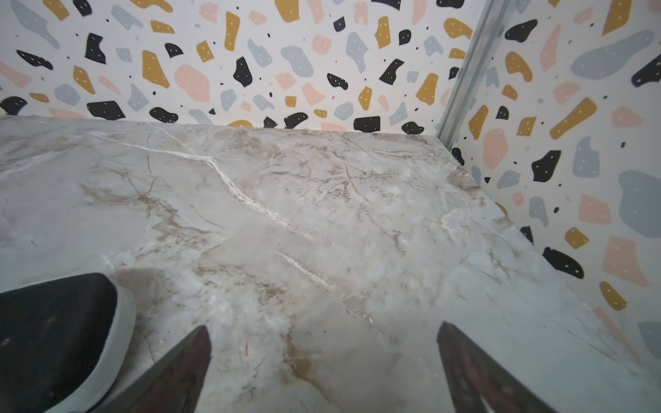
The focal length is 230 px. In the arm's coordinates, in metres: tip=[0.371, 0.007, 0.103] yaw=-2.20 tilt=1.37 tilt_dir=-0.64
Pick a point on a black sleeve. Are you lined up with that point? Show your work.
Black sleeve: at (53, 340)
Going straight down, the gripper lands at: (315, 405)
Gap right in the image: about -0.156 m
Gap up in the image: about 0.015 m
Image right, in the arm's axes = (cos(yaw), sin(yaw)) = (cos(-2.20), sin(-2.20)) = (-0.589, -0.808)
Image up, in the arm's axes = (-sin(yaw), cos(yaw)) = (0.808, -0.589)
Move = gap right * image right + gap up * image up = -0.156 * (-0.589, -0.808) + 0.015 * (0.808, -0.589) = (0.104, 0.117) m
New position = tip + move = (0.371, 0.007) + (0.104, 0.117) = (0.475, 0.124) m
Length of the move = sqrt(0.104^2 + 0.117^2) = 0.157 m
Lined up (within 0.02 m)? 0.157 >= 0.02, so no
